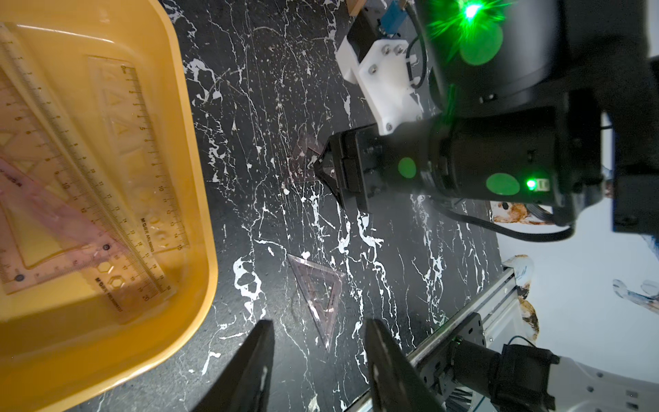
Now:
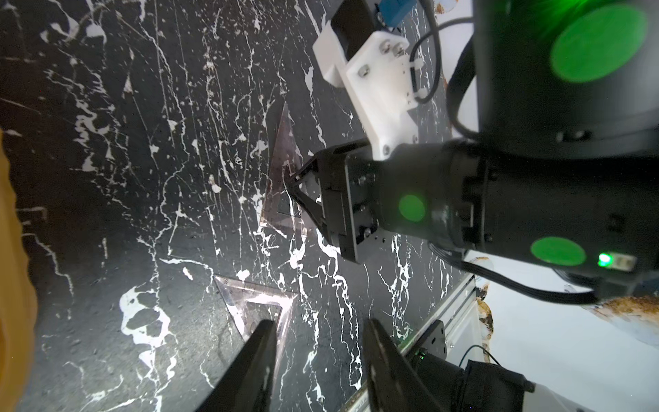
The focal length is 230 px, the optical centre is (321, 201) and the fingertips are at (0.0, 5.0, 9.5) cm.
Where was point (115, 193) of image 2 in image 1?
[229, 195]
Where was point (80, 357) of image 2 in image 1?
[214, 299]
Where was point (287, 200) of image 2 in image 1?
[334, 199]
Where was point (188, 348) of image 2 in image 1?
[273, 304]
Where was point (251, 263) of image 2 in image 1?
[310, 247]
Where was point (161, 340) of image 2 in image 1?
[256, 295]
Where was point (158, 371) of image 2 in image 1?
[255, 316]
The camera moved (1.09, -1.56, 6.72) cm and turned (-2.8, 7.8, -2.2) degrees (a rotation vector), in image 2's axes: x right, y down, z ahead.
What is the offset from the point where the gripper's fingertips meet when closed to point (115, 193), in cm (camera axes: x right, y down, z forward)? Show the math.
Match in image 1: (229, 195)
Lens distortion: small
Without the rotation = (229, 195) rotated by (2.8, -7.8, 2.2) degrees = (191, 179)
Parallax in x = 191 - 115 = 76 px
Pixels from centre = 191 - 321 = -130 px
Depth = (focal length * move right - pixels from centre * move ahead) / parallax = (230 * 1.09 - (-130) * 6.72) / 76 = (250.7 - (-873.6)) / 76 = 1124.3 / 76 = 14.8 cm
Right of the camera = (x - centre x) * depth / focal length = (115 - 321) * 14.8 / 230 = -13.3 cm
Down from the camera = (y - centre y) * depth / focal length = (193 - 201) * 14.8 / 230 = -0.5 cm
From the fingertips = (right, down, depth) - fingertips = (-13.3, -0.5, 14.8) - (0.0, 5.0, 9.5) = (-13.3, -5.5, 5.3) cm
Between the fingers? no
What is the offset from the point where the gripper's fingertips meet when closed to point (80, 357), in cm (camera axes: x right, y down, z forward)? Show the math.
Match in image 1: (214, 299)
Lens distortion: small
Without the rotation = (214, 299) rotated by (2.8, -7.8, 2.2) degrees = (172, 288)
Parallax in x = 172 - 80 = 92 px
Pixels from centre = 172 - 321 = -149 px
Depth = (focal length * move right - pixels from centre * move ahead) / parallax = (230 * 1.09 - (-149) * 6.72) / 92 = (250.7 - (-1001.28)) / 92 = 1251.98 / 92 = 13.6 cm
Right of the camera ≈ -14.3 cm
Down from the camera ≈ 8.7 cm
From the fingertips = (right, down, depth) - fingertips = (-14.3, 8.7, 13.6) - (0.0, 5.0, 9.5) = (-14.3, 3.7, 4.1) cm
Between the fingers? no
